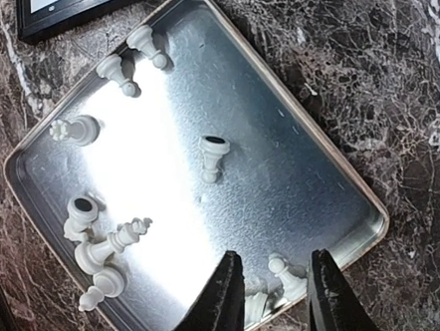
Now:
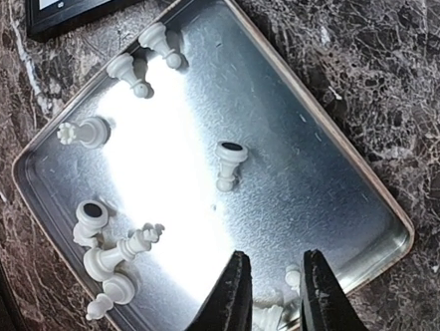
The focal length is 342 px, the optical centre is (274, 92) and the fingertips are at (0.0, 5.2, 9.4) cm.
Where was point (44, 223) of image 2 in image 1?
[35, 220]
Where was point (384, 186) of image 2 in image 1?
[360, 176]
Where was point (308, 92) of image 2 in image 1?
[285, 88]
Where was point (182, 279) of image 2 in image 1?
[170, 270]
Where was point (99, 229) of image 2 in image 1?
[89, 224]
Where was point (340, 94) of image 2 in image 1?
[316, 90]
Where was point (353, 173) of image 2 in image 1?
[329, 164]
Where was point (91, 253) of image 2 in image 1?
[81, 247]
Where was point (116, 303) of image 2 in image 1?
[107, 296]
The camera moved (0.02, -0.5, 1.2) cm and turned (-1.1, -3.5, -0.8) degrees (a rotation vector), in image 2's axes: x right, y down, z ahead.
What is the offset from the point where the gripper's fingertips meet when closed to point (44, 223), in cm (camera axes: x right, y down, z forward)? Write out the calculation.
Match in image 1: (35, 220)
Lens distortion: too large to triangulate
Estimated depth ≈ 16.1 cm
Right of the camera ≈ -13.7 cm
Down from the camera ≈ 7.8 cm
Offset = (right, down, depth) - fingertips = (-13.7, 7.8, 16.1) - (0.0, 5.2, 9.4) = (-13.7, 2.6, 6.7) cm
Between the fingers? no
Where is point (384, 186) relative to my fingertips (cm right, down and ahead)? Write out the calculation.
Match in image 1: (360, 176)
Lens distortion: too large to triangulate
Estimated depth ≈ 15.0 cm
Right of the camera ≈ 5.2 cm
Down from the camera ≈ 4.4 cm
Offset = (right, down, depth) - fingertips = (5.2, 4.4, 15.0) - (0.0, 5.2, 9.4) = (5.2, -0.8, 5.6) cm
Between the fingers? no
